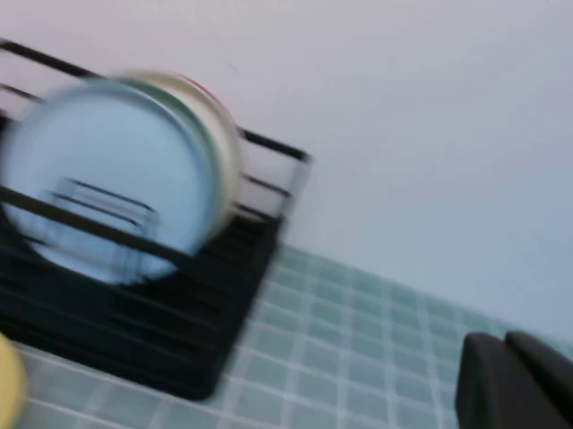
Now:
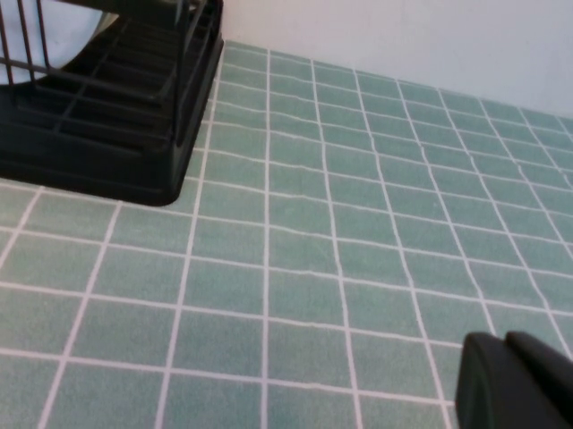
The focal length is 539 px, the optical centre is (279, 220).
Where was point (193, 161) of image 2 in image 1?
[233, 357]
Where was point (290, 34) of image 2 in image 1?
[337, 245]
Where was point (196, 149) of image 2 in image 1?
[238, 348]
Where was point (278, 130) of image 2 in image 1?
[312, 336]
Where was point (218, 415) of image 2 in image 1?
out of view
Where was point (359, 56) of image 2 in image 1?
[394, 271]
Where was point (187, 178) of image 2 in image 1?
[224, 375]
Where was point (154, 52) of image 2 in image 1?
[222, 255]
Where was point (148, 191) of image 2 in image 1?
[192, 388]
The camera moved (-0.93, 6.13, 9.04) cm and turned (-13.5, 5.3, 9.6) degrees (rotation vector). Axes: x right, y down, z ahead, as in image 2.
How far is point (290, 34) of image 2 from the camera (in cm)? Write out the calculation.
Same point in image 1: (337, 245)
Lens distortion: small
With the camera's turn undone = (337, 245) rotated by (13.5, -5.3, -9.6) degrees = (280, 111)
Parallax in y = 111 − 34 = 77 px
Pixels from centre = 111 − 220 = -109 px
Depth = (focal length × move down − pixels from centre × move ahead) ÷ parallax = (539 × 6.13 − (-109) × 9.04) ÷ 77 = (3304.07 − (-985.36)) ÷ 77 = 4289.43 ÷ 77 = 55.7 cm
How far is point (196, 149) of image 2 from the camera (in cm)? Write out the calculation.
Same point in image 1: (238, 348)
Lens distortion: small
With the camera's turn undone = (238, 348) rotated by (13.5, -5.3, -9.6) degrees = (200, 229)
Parallax in y = 229 − 149 = 80 px
Pixels from centre = 229 − 220 = 9 px
Depth = (focal length × move down − pixels from centre × move ahead) ÷ parallax = (539 × 6.13 − 9 × 9.04) ÷ 80 = (3304.07 − 81.36) ÷ 80 = 3222.71 ÷ 80 = 40.3 cm
